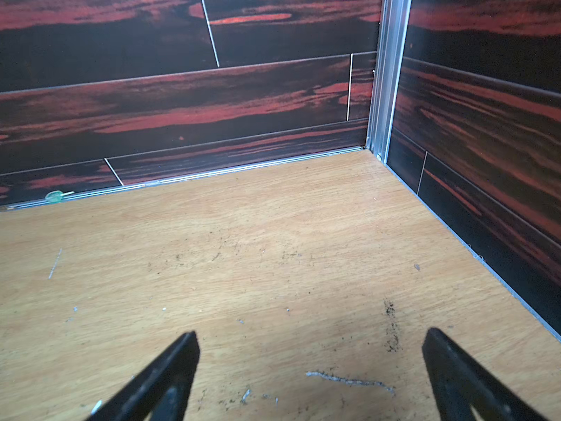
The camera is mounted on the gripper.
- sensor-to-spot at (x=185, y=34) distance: 34.9 cm
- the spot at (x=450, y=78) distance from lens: 28.7 cm
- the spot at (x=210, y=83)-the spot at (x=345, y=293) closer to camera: the spot at (x=345, y=293)
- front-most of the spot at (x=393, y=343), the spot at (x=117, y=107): the spot at (x=393, y=343)
